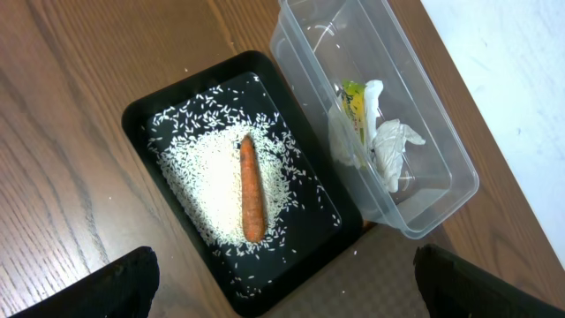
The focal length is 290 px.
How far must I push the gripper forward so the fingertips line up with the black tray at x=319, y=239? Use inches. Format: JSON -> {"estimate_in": 9.0}
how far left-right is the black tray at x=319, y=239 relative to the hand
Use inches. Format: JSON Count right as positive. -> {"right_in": 1.8}
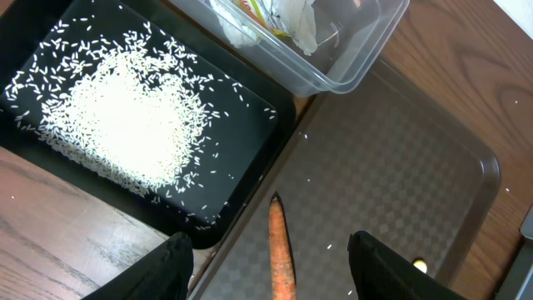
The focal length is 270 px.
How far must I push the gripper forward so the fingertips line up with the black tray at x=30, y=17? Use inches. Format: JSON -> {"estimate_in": 8.3}
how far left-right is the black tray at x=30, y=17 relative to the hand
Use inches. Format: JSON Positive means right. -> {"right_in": -8.8}
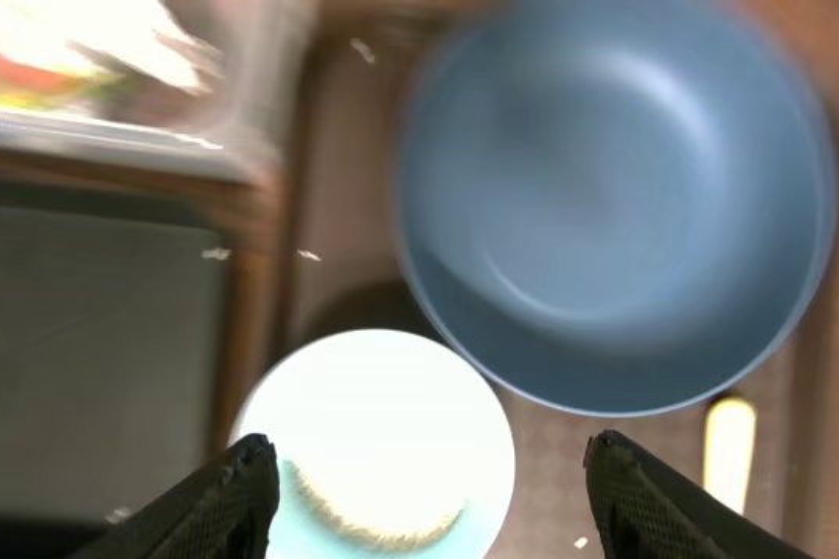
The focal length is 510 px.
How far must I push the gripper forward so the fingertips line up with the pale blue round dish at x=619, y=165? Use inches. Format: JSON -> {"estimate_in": 8.2}
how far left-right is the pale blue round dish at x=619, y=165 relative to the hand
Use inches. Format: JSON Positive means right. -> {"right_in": 4.2}
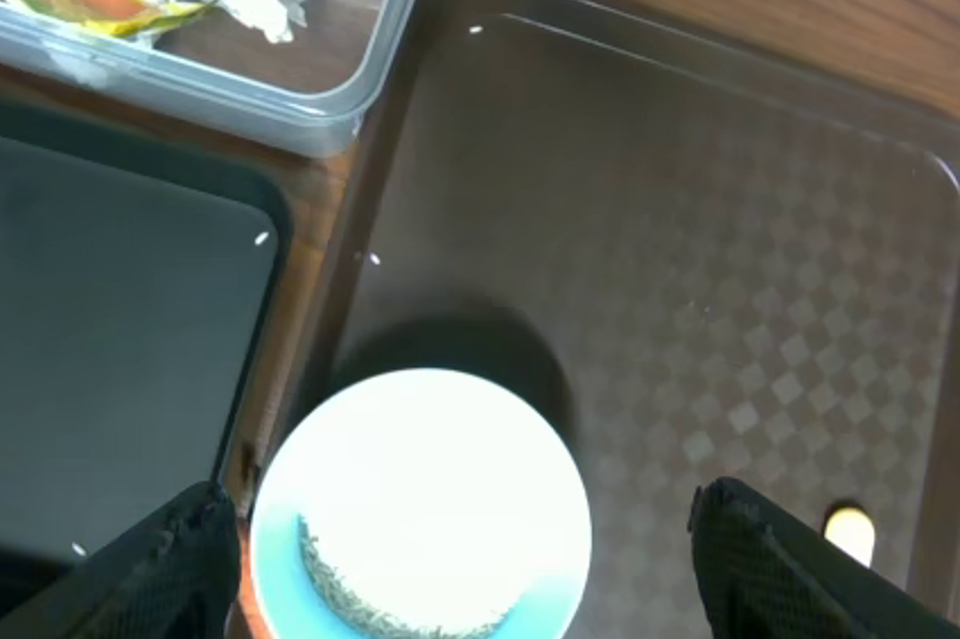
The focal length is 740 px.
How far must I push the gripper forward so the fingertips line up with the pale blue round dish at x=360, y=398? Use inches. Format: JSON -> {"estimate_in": 5.8}
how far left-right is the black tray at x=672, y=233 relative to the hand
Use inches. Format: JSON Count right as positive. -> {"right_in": 3.8}
